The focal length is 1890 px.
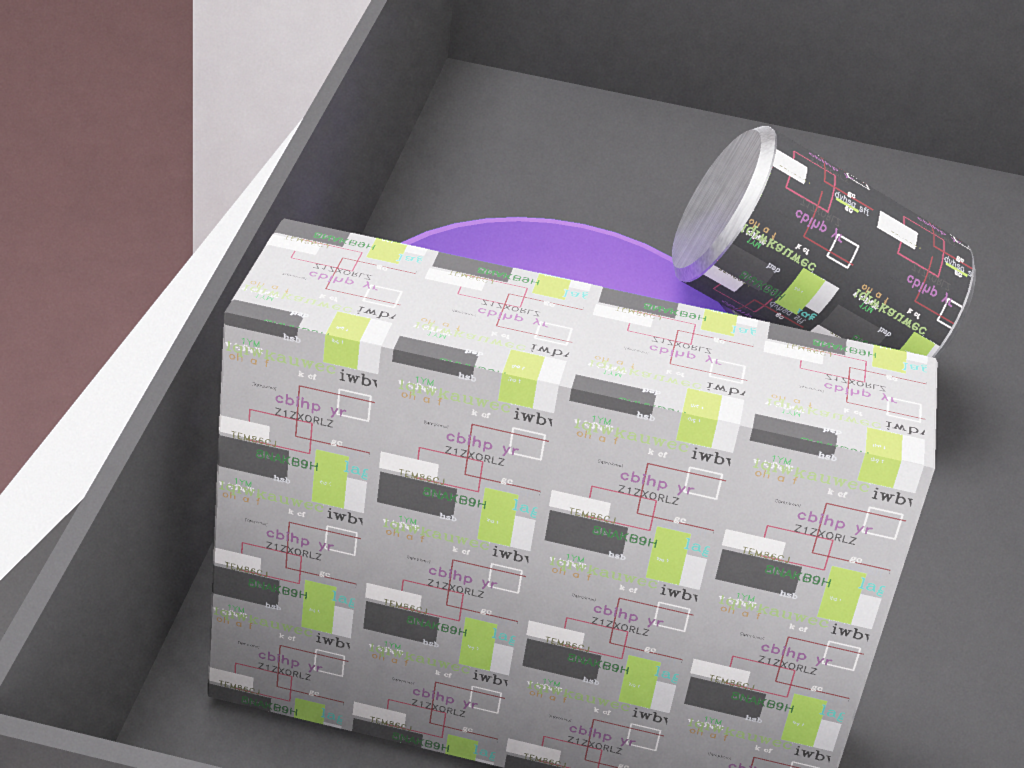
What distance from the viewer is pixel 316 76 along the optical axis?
192.7 centimetres

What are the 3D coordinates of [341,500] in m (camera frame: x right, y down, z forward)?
(-0.055, 0.038, 0.609)

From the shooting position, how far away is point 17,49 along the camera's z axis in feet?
9.03

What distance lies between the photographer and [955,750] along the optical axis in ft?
2.29

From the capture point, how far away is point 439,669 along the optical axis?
0.64 metres

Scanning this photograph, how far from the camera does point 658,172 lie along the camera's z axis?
974 mm

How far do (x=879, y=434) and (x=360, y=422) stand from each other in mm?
159

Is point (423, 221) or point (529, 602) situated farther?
point (423, 221)

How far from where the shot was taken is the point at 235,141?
2.12 meters

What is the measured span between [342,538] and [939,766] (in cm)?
24.1

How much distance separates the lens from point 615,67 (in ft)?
3.35

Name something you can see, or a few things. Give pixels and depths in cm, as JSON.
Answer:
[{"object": "can", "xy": [820, 250], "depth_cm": 76.5}]

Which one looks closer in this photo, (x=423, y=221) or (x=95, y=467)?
(x=95, y=467)

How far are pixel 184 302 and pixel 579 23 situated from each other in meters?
0.29

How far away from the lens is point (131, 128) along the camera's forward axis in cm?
262.6

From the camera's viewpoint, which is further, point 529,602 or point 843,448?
point 529,602

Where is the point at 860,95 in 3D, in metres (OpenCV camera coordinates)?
(0.185, -0.153, 1.001)

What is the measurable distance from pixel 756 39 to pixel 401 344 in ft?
1.58
